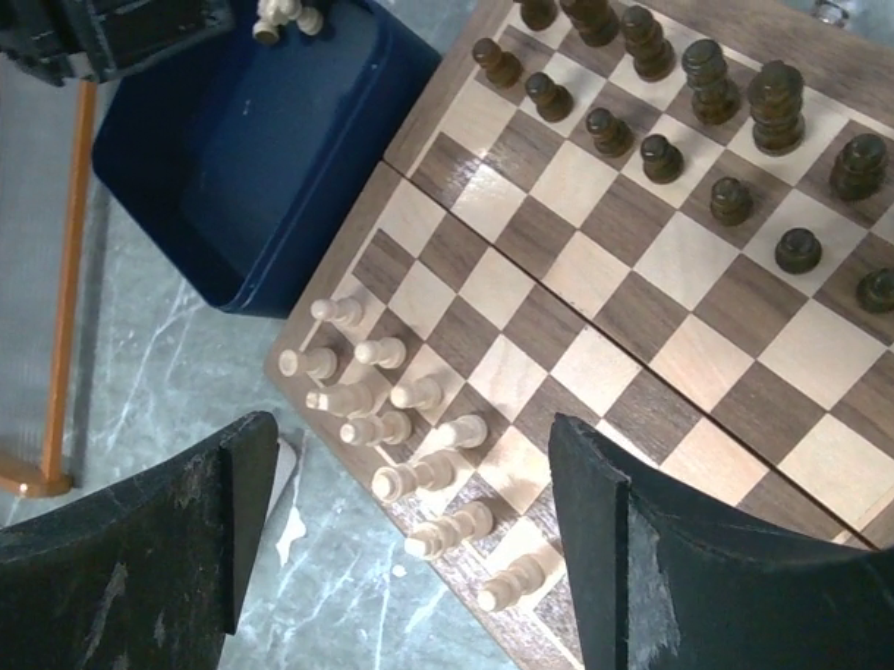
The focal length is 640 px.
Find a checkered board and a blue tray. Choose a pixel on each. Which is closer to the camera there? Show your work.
Checkered board: at (802, 370), depth ≈ 23.7 cm
Blue tray: at (245, 132), depth ≈ 42.9 cm
Comparison: 23.7 < 42.9
Answer: checkered board
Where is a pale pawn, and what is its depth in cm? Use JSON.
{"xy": [440, 534], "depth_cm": 26.4}
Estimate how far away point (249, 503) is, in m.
0.128
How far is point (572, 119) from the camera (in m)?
0.287
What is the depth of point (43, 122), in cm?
55.4
